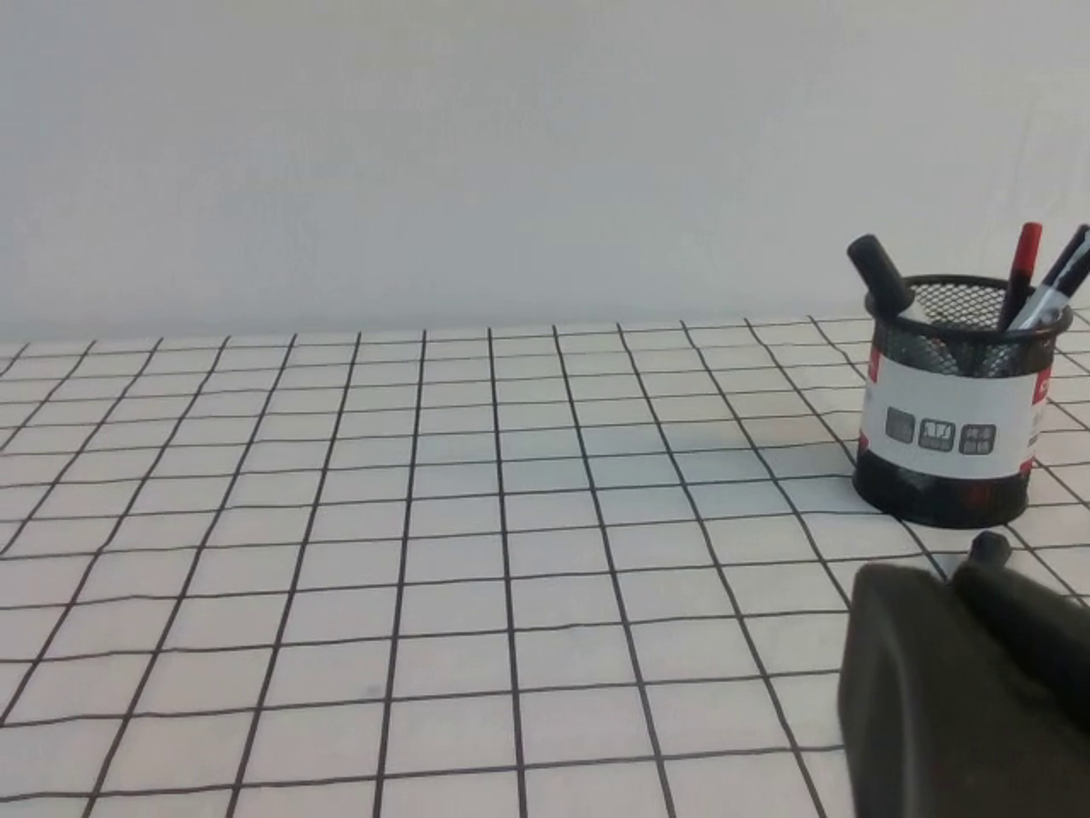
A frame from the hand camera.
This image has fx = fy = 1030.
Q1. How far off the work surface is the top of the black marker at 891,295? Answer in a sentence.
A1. Its top is 0.131 m up.

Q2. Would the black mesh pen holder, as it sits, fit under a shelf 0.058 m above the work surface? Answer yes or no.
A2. no

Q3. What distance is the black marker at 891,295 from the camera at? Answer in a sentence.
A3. That's 0.479 m.

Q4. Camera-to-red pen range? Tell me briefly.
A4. Maybe 0.507 m.

